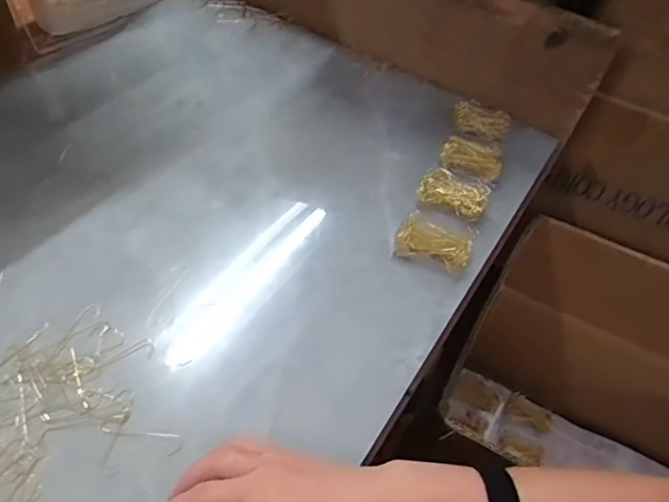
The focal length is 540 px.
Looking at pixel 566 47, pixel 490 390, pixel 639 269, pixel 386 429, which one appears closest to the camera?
pixel 386 429

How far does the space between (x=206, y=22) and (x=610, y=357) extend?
2.555ft

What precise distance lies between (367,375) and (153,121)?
1.268 feet

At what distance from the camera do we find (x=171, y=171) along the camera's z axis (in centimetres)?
58.6

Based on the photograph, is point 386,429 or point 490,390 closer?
point 386,429

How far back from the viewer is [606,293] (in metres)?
0.73

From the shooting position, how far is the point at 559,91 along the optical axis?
0.67 m

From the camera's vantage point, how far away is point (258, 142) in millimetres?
630

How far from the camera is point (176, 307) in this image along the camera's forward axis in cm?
47.3

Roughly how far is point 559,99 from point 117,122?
0.54m

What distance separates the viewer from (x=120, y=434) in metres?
0.40

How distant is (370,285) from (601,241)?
0.35 metres

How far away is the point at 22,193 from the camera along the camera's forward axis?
0.54m

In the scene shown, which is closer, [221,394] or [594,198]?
[221,394]

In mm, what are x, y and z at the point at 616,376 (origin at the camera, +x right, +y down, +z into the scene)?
(423, 188, 810)

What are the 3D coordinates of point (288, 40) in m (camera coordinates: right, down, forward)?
(-0.067, -0.305, 0.781)

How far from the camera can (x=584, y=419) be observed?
36.00 inches

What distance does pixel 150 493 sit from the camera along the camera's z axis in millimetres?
377

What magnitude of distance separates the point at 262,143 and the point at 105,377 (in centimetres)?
31.7

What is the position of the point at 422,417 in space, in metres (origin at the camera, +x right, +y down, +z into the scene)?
(0.085, 0.160, 0.520)

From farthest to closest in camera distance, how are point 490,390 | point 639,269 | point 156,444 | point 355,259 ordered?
point 490,390, point 639,269, point 355,259, point 156,444

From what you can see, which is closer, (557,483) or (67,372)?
(557,483)

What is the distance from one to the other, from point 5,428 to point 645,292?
713mm
